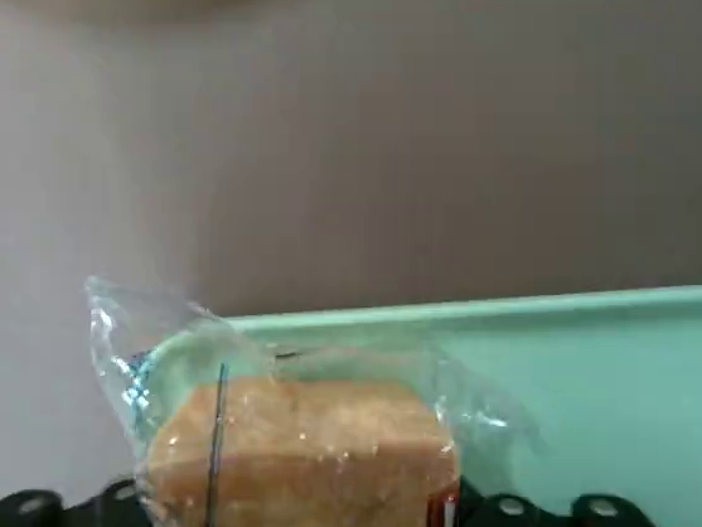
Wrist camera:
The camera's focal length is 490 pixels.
From the look of it, the bread pack at pixel (301,478) is 9.2 centimetres from the camera.
Looking through the camera, pixel (339,260) is about 14.8 centimetres away.
Relative to the camera, the green tray at pixel (603,395) sits at a depth of 14.8 centimetres.
From the bread pack at pixel (301,478) to the green tray at pixel (603,395) it is 10.3 centimetres.
The direct distance between pixel (667,521) and pixel (190,156) works out to 18.8 centimetres.
The real-world distance between pixel (177,252) and pixel (339,260) is approximately 5.1 centimetres.
As the crow flies, pixel (393,133) to pixel (627,151) is 6.4 centimetres.
